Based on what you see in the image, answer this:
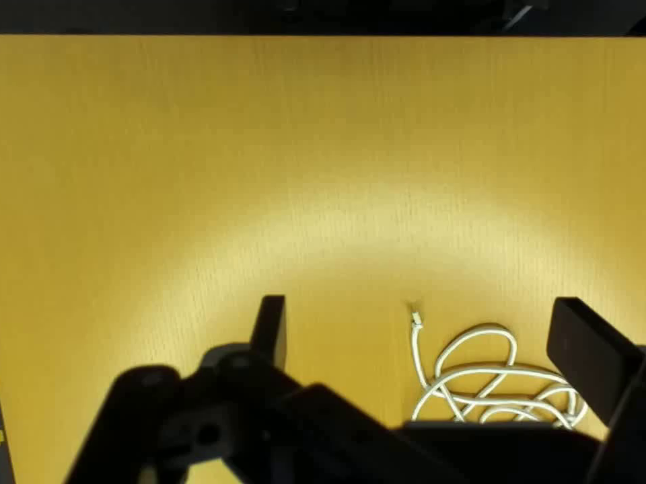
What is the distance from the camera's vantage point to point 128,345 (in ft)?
1.773

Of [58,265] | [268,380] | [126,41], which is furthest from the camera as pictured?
[58,265]

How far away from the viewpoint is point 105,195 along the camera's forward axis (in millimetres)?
492

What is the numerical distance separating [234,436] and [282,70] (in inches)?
15.62

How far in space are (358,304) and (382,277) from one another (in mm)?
38

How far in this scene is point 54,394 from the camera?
562mm

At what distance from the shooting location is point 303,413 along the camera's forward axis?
8.9 centimetres

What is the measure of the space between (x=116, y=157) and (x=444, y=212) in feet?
1.066

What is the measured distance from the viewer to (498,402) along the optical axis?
1.757 feet

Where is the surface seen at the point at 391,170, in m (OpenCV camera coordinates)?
(0.066, -0.069, 0.477)

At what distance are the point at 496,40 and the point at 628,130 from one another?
0.492ft

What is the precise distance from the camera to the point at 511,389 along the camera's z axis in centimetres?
53.7

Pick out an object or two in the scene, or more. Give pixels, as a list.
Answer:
- ropes (499, 368)

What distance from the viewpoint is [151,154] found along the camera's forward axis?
48.0 cm

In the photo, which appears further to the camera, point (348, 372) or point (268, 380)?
point (348, 372)

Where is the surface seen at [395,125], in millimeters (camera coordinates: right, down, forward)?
(68, -110, 466)

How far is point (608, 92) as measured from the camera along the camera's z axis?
44.9 centimetres

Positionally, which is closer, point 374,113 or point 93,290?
point 374,113
